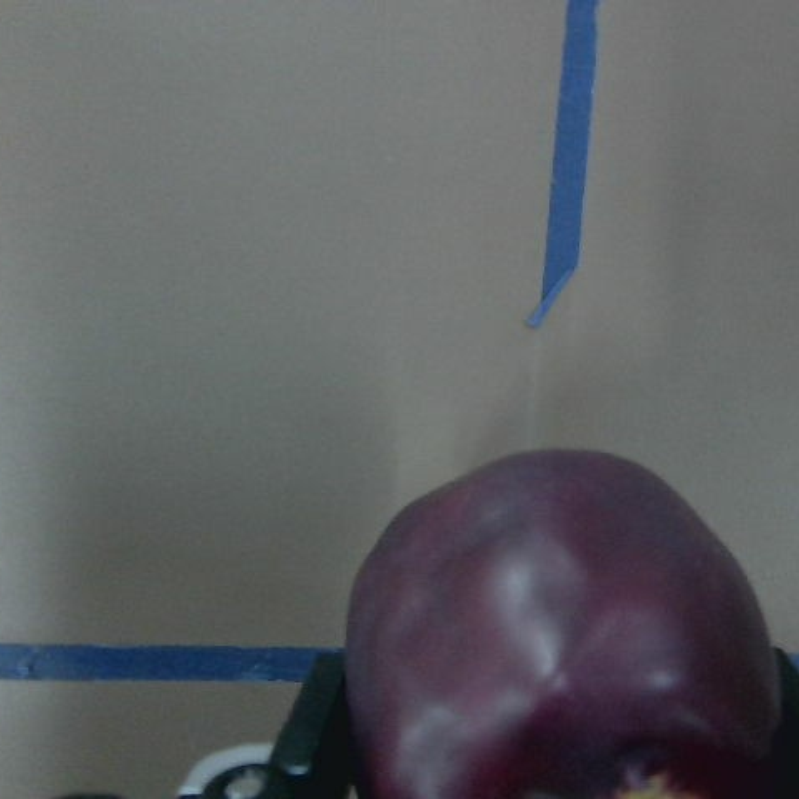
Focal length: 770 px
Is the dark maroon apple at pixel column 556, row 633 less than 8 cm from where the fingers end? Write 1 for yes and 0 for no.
1
